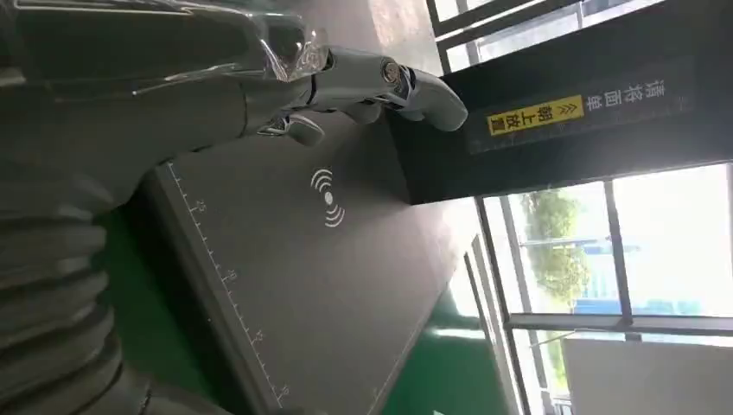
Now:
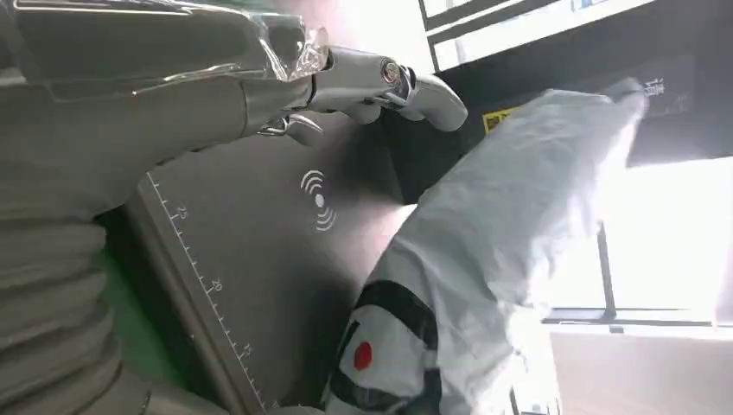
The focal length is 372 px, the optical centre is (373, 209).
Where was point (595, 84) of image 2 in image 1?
[598, 85]
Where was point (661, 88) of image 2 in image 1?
[662, 89]
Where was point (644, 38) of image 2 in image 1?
[645, 41]
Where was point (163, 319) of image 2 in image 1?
[182, 304]
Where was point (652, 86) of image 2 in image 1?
[652, 87]
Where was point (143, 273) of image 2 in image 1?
[165, 261]
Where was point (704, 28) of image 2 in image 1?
[704, 32]
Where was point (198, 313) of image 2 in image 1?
[214, 299]
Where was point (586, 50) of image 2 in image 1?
[588, 54]
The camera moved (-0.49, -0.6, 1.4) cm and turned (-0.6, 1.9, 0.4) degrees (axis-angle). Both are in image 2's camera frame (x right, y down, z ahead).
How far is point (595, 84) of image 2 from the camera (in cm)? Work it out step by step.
Same point in image 1: (598, 85)
Lens distortion: small
Corrected for the turn = (598, 85) rotated by (0.6, -1.9, -0.4) degrees = (581, 82)
Disparity in x = 581 - 595 = -14 px
Pixels from centre = 581 - 373 = 208 px
Depth = (focal length * move right - pixels from centre * move ahead) / disparity = (372 * (-0.49) - 208 * 1.4) / (-14) = (-182.28 - 291.2) / (-14) = -473.48 / (-14) = 33.8 cm
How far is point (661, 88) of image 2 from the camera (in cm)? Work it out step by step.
Same point in image 1: (662, 89)
Lens distortion: small
Corrected for the turn = (662, 89) rotated by (0.6, -1.9, -0.4) degrees = (643, 86)
Disparity in x = 643 - 661 = -18 px
Pixels from centre = 643 - 373 = 270 px
Depth = (focal length * move right - pixels from centre * move ahead) / disparity = (372 * (-0.49) - 270 * 1.4) / (-18) = (-182.28 - 378) / (-18) = -560.28 / (-18) = 31.1 cm
